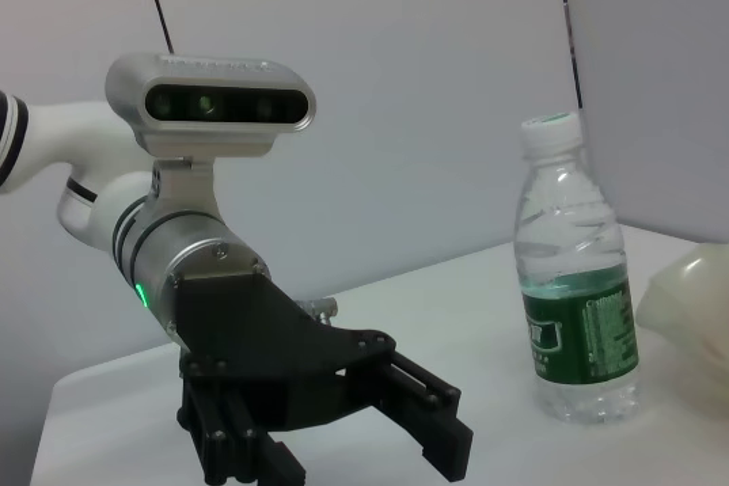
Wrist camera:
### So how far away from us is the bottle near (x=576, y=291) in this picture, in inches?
About 18.2 inches.

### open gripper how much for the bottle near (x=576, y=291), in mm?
About 59 millimetres.

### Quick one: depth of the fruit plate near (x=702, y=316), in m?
About 0.526 metres.

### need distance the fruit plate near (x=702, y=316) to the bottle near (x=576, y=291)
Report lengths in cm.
About 11.9 centimetres.

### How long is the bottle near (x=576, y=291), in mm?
About 179 millimetres.

